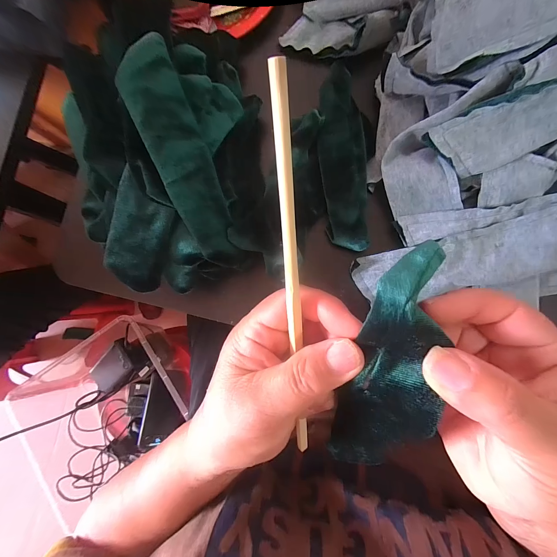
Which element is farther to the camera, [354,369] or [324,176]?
[324,176]

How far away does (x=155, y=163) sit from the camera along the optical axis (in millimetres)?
193

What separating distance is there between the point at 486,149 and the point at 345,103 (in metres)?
0.121

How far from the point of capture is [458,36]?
17.9 centimetres

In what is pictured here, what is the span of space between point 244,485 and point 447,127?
0.308 m

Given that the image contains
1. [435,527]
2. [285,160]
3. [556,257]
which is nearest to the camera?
[285,160]

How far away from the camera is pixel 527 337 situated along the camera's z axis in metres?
0.122

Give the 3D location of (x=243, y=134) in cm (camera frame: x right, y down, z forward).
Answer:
(-3.3, -13.5, 25.2)

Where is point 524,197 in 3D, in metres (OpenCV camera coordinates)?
(0.200, -0.066, 0.218)

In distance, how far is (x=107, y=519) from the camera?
8.55 inches

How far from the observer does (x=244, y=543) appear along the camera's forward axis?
164mm

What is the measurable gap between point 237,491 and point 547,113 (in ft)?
1.168

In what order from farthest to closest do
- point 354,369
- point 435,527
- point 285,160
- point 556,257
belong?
point 556,257 > point 435,527 > point 354,369 > point 285,160

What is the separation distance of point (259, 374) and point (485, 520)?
0.178 metres

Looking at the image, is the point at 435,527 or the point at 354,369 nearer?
the point at 354,369

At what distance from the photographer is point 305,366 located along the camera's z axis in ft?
0.425

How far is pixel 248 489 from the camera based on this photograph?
19.6 centimetres

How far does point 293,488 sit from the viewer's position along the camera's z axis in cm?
20.0

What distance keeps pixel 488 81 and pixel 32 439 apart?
865 mm

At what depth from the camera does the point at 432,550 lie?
6.22 inches

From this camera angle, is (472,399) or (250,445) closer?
(472,399)

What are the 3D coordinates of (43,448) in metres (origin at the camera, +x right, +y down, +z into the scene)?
(-0.487, 0.353, 0.553)

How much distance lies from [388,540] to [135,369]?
57.4cm
